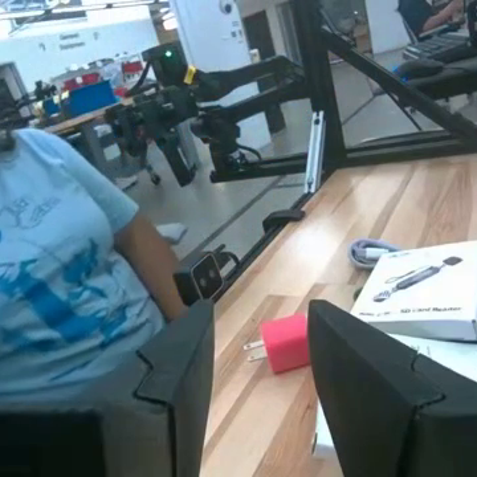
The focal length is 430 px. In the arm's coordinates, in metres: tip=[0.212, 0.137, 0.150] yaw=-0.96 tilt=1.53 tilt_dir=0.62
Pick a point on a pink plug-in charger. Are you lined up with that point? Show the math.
Pink plug-in charger: at (282, 331)
Where the gripper would land if lowered vertically: below the image
Error right in the image ≈ 0.004 m
Error up in the image ≈ 0.195 m
Image right, in the arm's axes = (cos(yaw), sin(yaw)) = (cos(-0.96), sin(-0.96)) = (0.574, -0.819)
Image up, in the arm's axes = (-sin(yaw), cos(yaw)) = (0.819, 0.574)
Move = error right * image right + error up * image up = 0.004 * (0.574, -0.819) + 0.195 * (0.819, 0.574) = (0.162, 0.109) m
Target = tip + move = (0.212, 0.137) + (0.162, 0.109) = (0.374, 0.246) m
Distance to move = sqrt(0.162^2 + 0.109^2) = 0.195 m
Lined up (within 0.02 m)? 0.195 >= 0.02, so no
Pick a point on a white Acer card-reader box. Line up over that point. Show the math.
White Acer card-reader box: at (422, 298)
Where the gripper would land if lowered vertically: below the image
Error right in the image ≈ 0.105 m
Error up in the image ≈ 0.172 m
Image right, in the arm's axes = (cos(yaw), sin(yaw)) = (cos(-0.96), sin(-0.96)) = (0.574, -0.819)
Image up, in the arm's axes = (-sin(yaw), cos(yaw)) = (0.819, 0.574)
Move = error right * image right + error up * image up = 0.105 * (0.574, -0.819) + 0.172 * (0.819, 0.574) = (0.201, 0.013) m
Target = tip + move = (0.212, 0.137) + (0.201, 0.013) = (0.413, 0.150) m
Distance to move = sqrt(0.201^2 + 0.013^2) = 0.201 m
Already lined up (within 0.02 m)? 0.201 >= 0.02, so no
